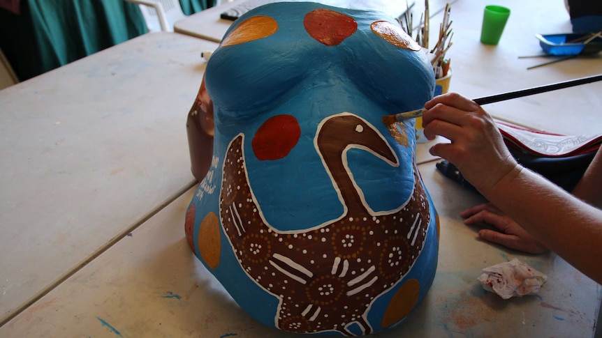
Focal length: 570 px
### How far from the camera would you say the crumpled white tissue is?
72.7cm

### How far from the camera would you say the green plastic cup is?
132.7cm

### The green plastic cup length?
9.4cm

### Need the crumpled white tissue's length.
8.6cm

